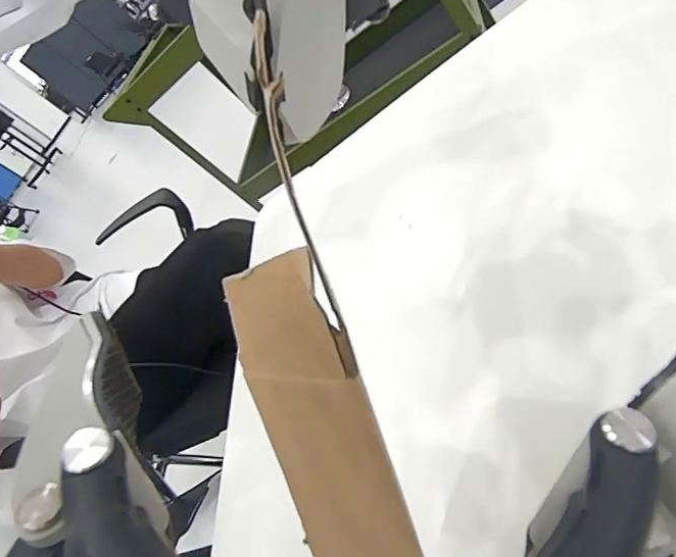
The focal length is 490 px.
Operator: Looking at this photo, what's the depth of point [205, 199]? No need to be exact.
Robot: 88 inches
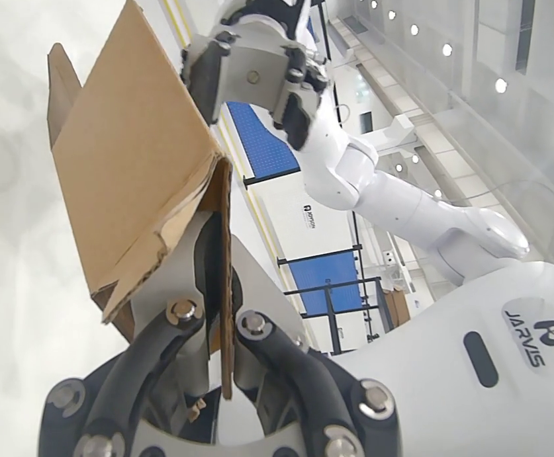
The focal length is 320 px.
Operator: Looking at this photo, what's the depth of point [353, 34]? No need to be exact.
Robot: 264 inches
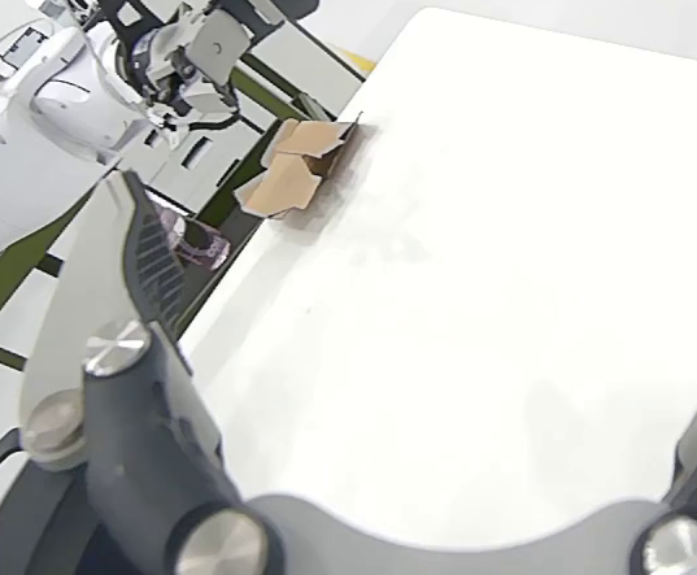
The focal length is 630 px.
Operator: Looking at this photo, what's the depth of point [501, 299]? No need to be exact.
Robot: 17 inches
